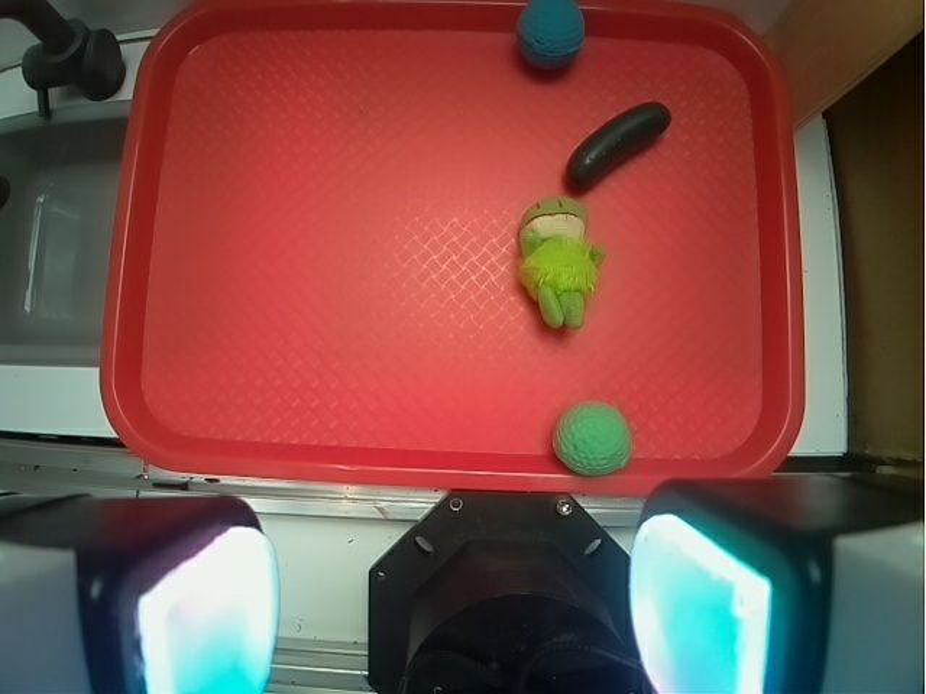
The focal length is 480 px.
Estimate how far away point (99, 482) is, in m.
0.30
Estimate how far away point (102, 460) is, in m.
0.30
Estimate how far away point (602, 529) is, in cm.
25.9
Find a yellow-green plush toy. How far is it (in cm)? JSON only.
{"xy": [557, 269], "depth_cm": 25.3}
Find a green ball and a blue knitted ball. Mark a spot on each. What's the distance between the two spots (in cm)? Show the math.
Green ball: at (591, 435), depth ≈ 24.8 cm
Blue knitted ball: at (551, 31), depth ≈ 27.2 cm
Offset across the image ≈ 23.5 cm
Depth offset = 27.2 - 24.8 = 2.4 cm
Straight-line distance = √(offset across the image² + depth offset²) = √(23.5² + 2.4²) = 23.6 cm
